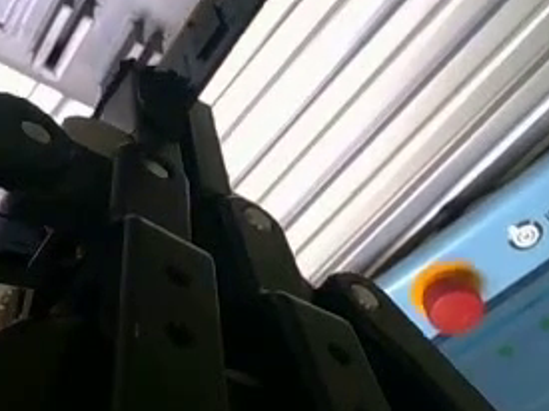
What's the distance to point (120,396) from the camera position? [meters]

about 0.070 meters

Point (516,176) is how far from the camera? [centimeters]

about 41.6 centimeters

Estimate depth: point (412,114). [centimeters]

about 41.4 centimeters

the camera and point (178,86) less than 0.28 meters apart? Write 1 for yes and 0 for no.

1

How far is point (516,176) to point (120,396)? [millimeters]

about 371 millimeters

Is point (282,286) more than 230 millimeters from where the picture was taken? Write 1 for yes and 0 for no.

0

